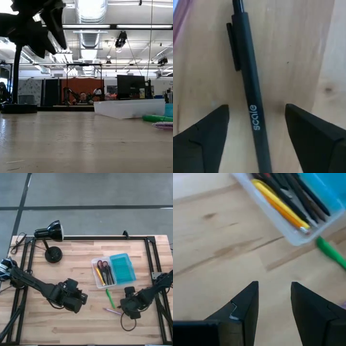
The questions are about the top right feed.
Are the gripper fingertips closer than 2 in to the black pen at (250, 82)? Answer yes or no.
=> Yes
